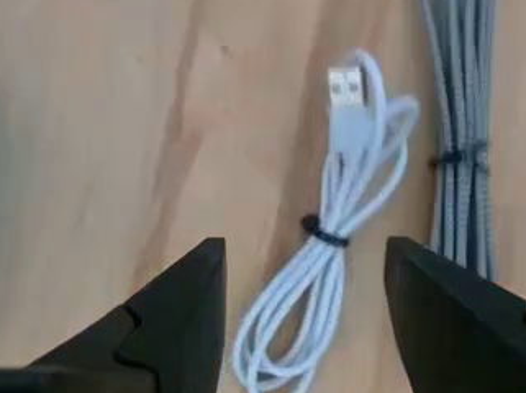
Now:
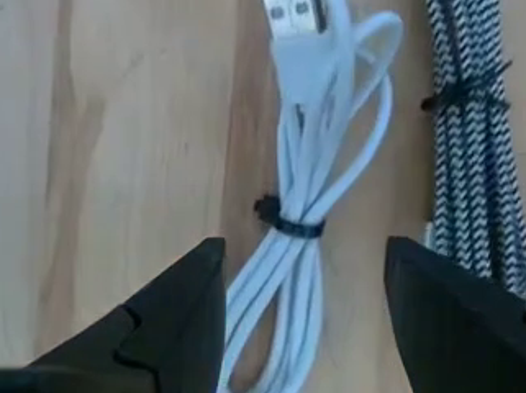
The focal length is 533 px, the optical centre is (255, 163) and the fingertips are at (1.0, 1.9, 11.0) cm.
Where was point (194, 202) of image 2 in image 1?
[257, 213]
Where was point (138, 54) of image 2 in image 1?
[230, 104]
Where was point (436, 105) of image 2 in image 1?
[438, 164]
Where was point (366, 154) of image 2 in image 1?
[385, 192]
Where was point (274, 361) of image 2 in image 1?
[302, 336]
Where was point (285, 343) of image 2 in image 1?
[312, 323]
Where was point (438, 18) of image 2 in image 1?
[445, 108]
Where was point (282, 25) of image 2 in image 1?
[339, 97]
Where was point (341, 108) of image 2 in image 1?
[371, 159]
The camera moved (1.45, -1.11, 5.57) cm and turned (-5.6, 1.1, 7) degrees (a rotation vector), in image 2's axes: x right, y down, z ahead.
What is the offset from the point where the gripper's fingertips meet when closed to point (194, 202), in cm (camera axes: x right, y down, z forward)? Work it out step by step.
Same point in image 1: (257, 213)
Lens distortion: small
With the camera's turn undone = (257, 213) rotated by (5.6, -1.1, -7) degrees = (250, 161)
Disparity in x = 250 - 194 = 56 px
Pixels from centre = 250 - 255 = -5 px
Depth = (focal length * move right - pixels from centre * move ahead) / disparity = (533 * 1.45 - (-5) * 5.57) / 56 = (772.85 - (-27.85)) / 56 = 800.7 / 56 = 14.3 cm
Right of the camera = (x - centre x) * depth / focal length = (194 - 255) * 14.3 / 533 = -1.6 cm
Down from the camera = (y - centre y) * depth / focal length = (202 - 163) * 14.3 / 533 = 1.0 cm
Offset = (right, down, depth) - fingertips = (-1.6, 1.0, 14.3) - (1.0, 1.9, 11.0) = (-2.6, -0.9, 3.3) cm
Between the fingers? no
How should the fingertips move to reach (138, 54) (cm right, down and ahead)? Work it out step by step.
Same point in image 1: (230, 104)
Lens distortion: small
With the camera's turn undone = (230, 104) rotated by (5.6, -1.1, -7) degrees = (209, 55)
Disparity in x = 209 - 138 = 71 px
Pixels from centre = 209 - 255 = -46 px
Depth = (focal length * move right - pixels from centre * move ahead) / disparity = (533 * 1.45 - (-46) * 5.57) / 71 = (772.85 - (-256.22)) / 71 = 1029.07 / 71 = 14.5 cm
Right of the camera = (x - centre x) * depth / focal length = (138 - 255) * 14.5 / 533 = -3.2 cm
Down from the camera = (y - centre y) * depth / focal length = (54 - 163) * 14.5 / 533 = -3.0 cm
Offset = (right, down, depth) - fingertips = (-3.2, -3.0, 14.5) - (1.0, 1.9, 11.0) = (-4.2, -4.9, 3.5) cm
Between the fingers? no
